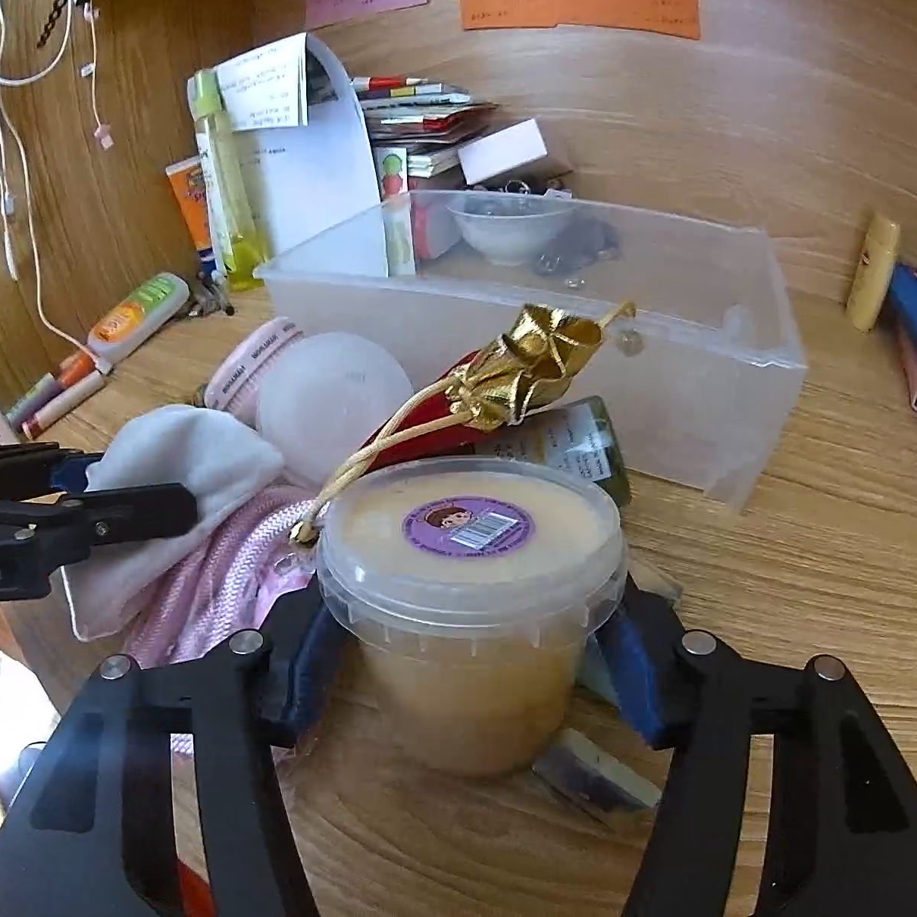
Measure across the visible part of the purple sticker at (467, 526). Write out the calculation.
True size ≈ 2.7 cm
Endpoints: (402, 526), (533, 526)
Size in pixels = 533 - 402 = 131 px
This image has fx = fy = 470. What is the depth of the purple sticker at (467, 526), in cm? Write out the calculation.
Distance from the camera = focal length × true size / size in pixels = 470 × 2.7 / 131 = 9.7 cm
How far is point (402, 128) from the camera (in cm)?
29.3
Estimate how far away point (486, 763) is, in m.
0.099
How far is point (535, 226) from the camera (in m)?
0.299
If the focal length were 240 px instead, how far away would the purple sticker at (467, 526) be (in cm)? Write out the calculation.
Distance from the camera = focal length × true size / size in pixels = 240 × 2.7 / 131 = 4.9 cm
